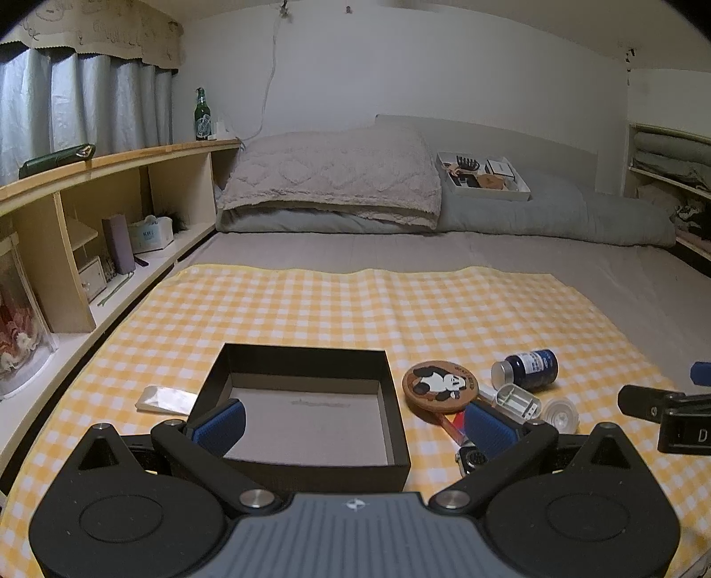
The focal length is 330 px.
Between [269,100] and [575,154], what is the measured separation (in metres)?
1.482

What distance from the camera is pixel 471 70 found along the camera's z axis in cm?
107.0

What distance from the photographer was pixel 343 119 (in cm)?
119.7

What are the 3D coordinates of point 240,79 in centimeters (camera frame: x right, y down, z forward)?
(-48.6, -104.1, 105.8)

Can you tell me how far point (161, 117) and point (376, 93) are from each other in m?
0.915

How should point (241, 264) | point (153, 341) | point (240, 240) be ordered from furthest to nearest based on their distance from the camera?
point (240, 240) → point (241, 264) → point (153, 341)

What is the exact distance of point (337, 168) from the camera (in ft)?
3.209

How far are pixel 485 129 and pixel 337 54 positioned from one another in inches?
28.36

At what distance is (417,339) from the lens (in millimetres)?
554

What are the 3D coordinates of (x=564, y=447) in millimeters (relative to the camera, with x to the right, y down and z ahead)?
(68, 40, 87)

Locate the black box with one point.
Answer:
(307,359)

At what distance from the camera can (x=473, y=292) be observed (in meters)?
0.694

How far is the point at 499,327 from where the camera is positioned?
57.7cm

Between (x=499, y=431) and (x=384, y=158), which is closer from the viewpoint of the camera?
(x=499, y=431)

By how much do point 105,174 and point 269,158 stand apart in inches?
24.54

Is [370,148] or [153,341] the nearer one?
[153,341]

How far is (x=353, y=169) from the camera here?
980 mm

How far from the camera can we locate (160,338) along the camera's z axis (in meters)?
0.493
